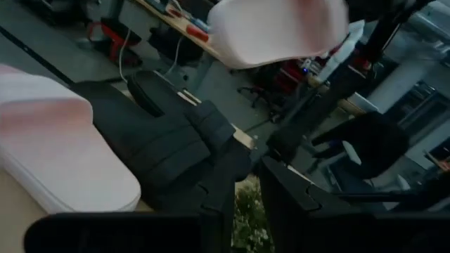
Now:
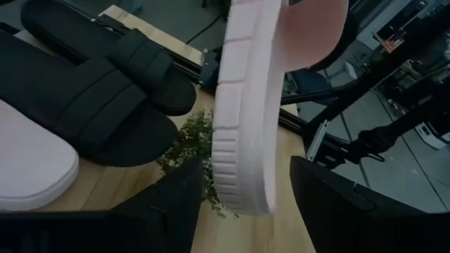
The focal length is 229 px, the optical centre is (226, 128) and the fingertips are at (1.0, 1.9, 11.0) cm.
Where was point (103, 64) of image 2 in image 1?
[181, 118]
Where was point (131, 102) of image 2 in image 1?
[198, 154]
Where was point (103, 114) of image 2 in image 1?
[173, 159]
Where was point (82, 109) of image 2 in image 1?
[156, 150]
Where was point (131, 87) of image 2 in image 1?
[200, 143]
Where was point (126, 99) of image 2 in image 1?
[194, 151]
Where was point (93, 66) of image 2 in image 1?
[173, 118]
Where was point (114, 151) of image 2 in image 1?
[171, 197]
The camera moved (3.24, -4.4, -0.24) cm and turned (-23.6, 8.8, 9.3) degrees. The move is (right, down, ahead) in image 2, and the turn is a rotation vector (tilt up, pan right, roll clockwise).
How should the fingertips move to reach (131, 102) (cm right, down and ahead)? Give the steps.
Same point in image 1: (198, 154)
Lens distortion: small
Corrected for the turn = (198, 154) rotated by (23.6, -8.8, -9.3) degrees = (156, 65)
Shift in y = 65 − 102 = -37 px
Pixels from centre = 65 − 128 = -63 px
Depth = (focal length × move down − pixels from centre × move ahead) / shift = (229 × (-4.4) − (-63) × (-0.24)) / (-37) = (-1007.6 − 15.12) / (-37) = -1022.72 / (-37) = 27.6 cm
Right of the camera = (x − centre x) × depth / focal length = (131 − 226) × 27.6 / 229 = -11.4 cm
Down from the camera = (y − centre y) × depth / focal length = (102 − 128) × 27.6 / 229 = -3.1 cm
From the fingertips = (right, down, depth) − fingertips = (-11.4, -3.1, 27.6) − (1.0, 1.9, 11.0) = (-12.4, -5.0, 16.6) cm
Would the fingertips close on that exact spot? no
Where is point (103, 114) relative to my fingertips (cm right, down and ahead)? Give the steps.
Same point in image 1: (173, 159)
Lens distortion: small
Corrected for the turn = (173, 159) rotated by (23.6, -8.8, -9.3) degrees = (130, 74)
Shift in y = 74 − 114 = -40 px
Pixels from centre = 74 − 128 = -54 px
Depth = (focal length × move down − pixels from centre × move ahead) / shift = (229 × (-4.4) − (-54) × (-0.24)) / (-40) = (-1007.6 − 12.96) / (-40) = -1020.56 / (-40) = 25.5 cm
Right of the camera = (x − centre x) × depth / focal length = (103 − 226) × 25.5 / 229 = -13.7 cm
Down from the camera = (y − centre y) × depth / focal length = (114 − 128) × 25.5 / 229 = -1.6 cm
From the fingertips = (right, down, depth) − fingertips = (-13.7, -1.6, 25.5) − (1.0, 1.9, 11.0) = (-14.7, -3.5, 14.5) cm
Would the fingertips close on that exact spot? no
